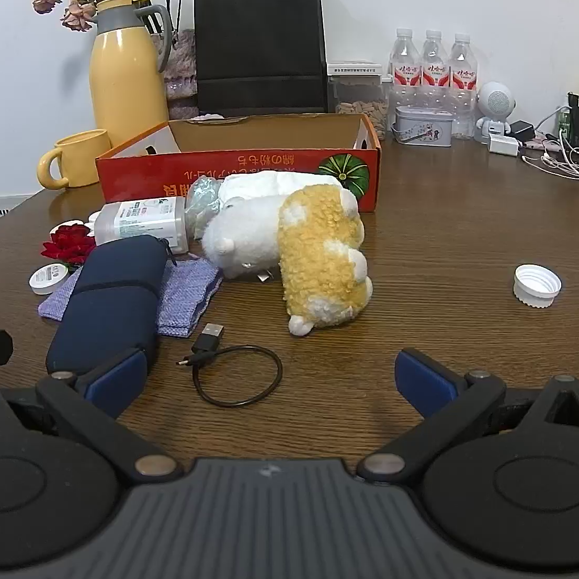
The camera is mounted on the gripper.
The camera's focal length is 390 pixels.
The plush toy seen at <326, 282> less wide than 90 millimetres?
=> yes
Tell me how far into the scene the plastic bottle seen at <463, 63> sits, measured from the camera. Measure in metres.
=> 0.650 metres
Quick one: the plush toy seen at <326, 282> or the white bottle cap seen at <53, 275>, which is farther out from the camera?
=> the white bottle cap
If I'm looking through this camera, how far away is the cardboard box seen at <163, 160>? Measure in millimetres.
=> 409 millimetres
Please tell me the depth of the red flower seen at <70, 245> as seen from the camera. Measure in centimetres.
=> 33.3 centimetres
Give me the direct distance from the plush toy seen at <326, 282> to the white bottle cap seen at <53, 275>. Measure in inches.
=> 9.6 inches
